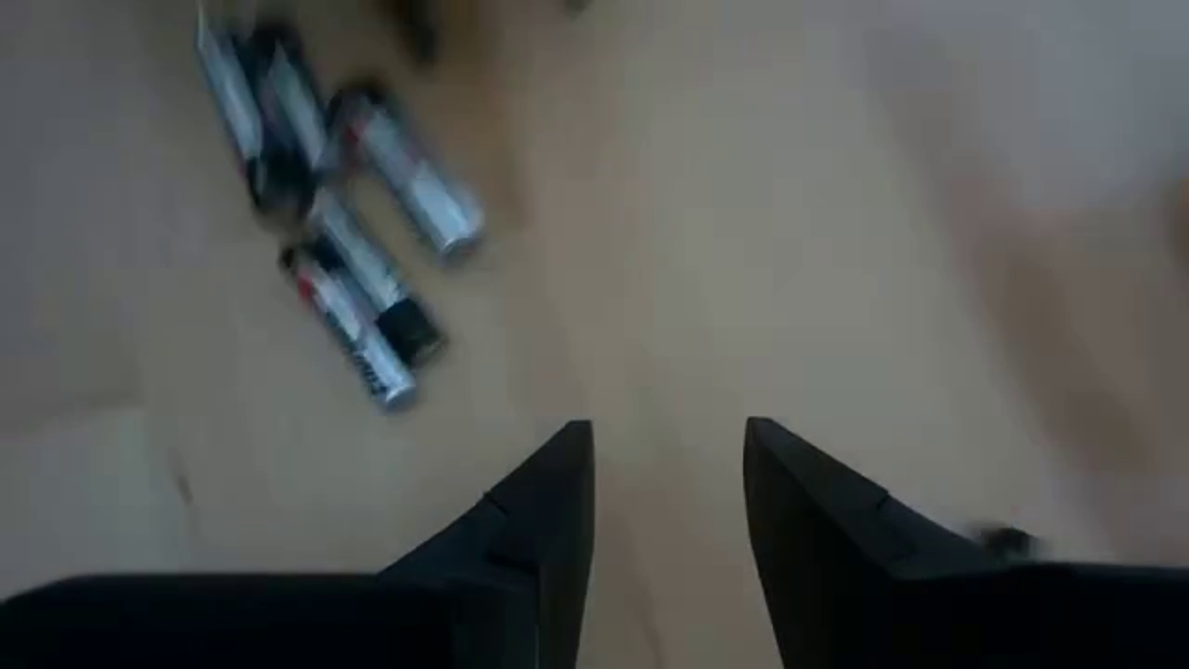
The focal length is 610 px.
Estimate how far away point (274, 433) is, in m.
0.13
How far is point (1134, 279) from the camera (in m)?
0.17
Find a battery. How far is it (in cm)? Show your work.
Location: (391, 381)
Edges: (294, 247), (403, 402)
Apparent size = √((403 − 294)² + (402 − 247)²) = 189 px
Actual size ≈ 4.2 cm
Depth = focal length × actual size / apparent size = 610 × 4.2 / 189 = 13.6 cm
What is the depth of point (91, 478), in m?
0.12
